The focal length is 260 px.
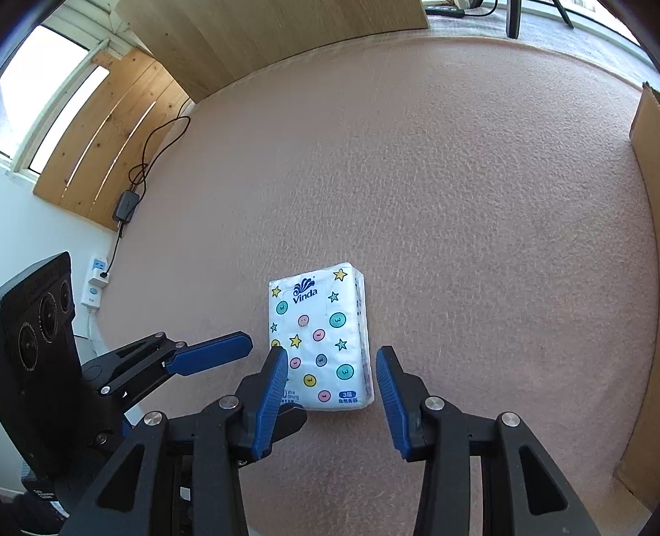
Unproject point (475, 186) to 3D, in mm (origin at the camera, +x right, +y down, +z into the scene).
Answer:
(86, -50, 133)

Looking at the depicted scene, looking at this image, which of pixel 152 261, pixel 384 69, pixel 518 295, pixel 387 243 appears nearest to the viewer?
pixel 518 295

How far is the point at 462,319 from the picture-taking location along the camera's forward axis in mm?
116

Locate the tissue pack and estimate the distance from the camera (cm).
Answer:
(318, 330), 12.6 cm

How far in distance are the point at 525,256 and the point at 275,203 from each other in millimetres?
178

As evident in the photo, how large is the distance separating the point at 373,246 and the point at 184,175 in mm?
316

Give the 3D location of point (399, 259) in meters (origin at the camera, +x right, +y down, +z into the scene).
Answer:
(0.038, -0.005, 0.142)

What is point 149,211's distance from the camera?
1.172ft

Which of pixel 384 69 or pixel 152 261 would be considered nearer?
pixel 384 69

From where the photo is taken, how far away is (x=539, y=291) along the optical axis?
0.100 meters

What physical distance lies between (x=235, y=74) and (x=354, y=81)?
1.061 feet

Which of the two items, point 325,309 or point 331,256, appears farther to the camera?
point 331,256

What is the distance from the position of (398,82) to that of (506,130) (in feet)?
0.362

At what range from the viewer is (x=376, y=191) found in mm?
163

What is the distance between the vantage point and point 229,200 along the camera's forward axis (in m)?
0.235

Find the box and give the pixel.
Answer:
(655, 201)

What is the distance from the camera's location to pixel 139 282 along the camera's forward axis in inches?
11.60

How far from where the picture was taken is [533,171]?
0.116 meters

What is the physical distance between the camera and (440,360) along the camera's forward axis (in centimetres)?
11.5
